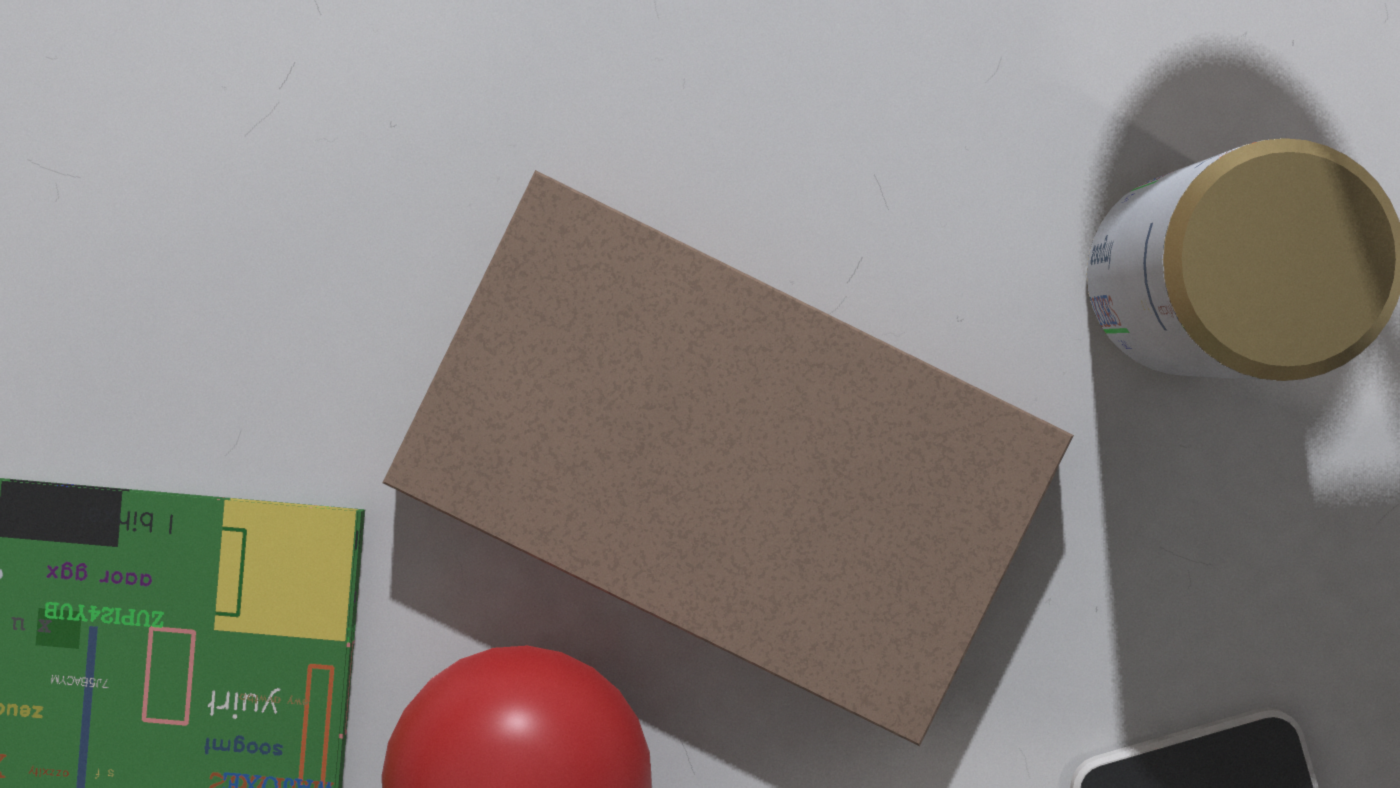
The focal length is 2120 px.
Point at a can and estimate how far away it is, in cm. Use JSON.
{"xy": [1249, 264], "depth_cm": 57.4}
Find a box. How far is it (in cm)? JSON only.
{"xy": [727, 458], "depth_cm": 66.4}
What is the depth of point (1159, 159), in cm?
69.6
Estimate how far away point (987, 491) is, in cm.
66.5
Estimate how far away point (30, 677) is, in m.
0.689
